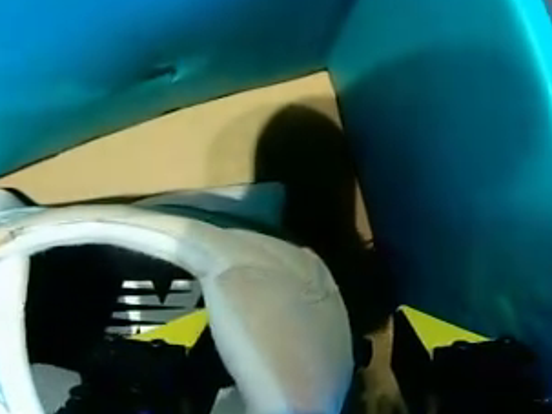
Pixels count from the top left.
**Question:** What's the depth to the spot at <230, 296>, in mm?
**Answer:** 74

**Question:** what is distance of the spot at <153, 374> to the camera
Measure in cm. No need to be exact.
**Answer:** 7

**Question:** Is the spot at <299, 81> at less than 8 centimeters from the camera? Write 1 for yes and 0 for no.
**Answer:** 0

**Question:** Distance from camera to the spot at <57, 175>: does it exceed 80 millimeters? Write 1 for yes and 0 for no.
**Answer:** 1

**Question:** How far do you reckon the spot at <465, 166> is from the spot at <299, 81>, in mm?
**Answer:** 116

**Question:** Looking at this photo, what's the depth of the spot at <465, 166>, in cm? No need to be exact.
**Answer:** 8

